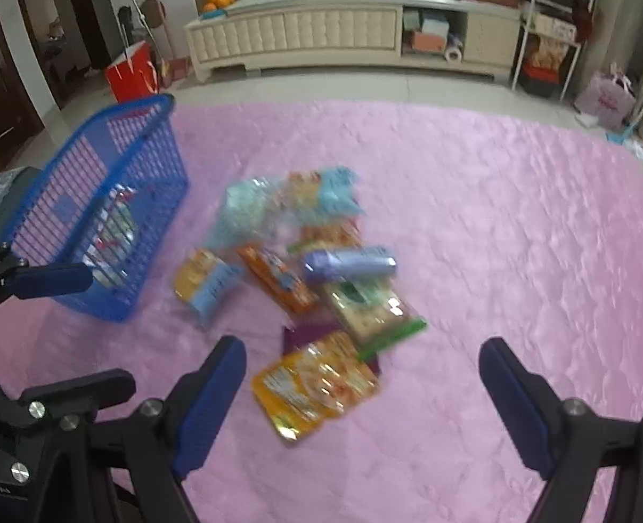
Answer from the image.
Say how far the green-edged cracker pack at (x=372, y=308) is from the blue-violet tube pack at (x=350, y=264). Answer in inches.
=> 1.6
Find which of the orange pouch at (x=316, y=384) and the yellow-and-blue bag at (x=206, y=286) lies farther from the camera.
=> yellow-and-blue bag
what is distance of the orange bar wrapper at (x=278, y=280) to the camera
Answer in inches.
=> 11.3
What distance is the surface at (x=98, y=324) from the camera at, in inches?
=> 11.9
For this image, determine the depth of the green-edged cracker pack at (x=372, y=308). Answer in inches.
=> 10.5
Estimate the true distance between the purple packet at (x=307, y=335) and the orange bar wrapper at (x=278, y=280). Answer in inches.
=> 2.2
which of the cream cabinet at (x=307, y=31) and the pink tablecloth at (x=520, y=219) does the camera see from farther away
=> cream cabinet
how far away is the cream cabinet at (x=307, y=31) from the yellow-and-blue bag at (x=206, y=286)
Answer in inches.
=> 59.2
